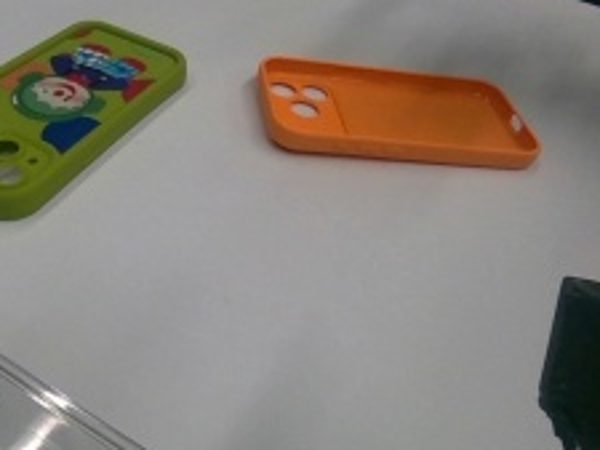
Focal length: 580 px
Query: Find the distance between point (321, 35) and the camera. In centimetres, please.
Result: Estimated at 40.7 cm.
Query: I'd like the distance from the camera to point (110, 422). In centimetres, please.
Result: About 18.0 cm from the camera.
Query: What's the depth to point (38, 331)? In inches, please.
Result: Estimated at 7.7 in.
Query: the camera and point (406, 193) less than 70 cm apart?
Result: Yes
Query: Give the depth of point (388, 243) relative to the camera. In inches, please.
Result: I'd estimate 10.8 in.
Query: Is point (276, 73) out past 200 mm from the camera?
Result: Yes
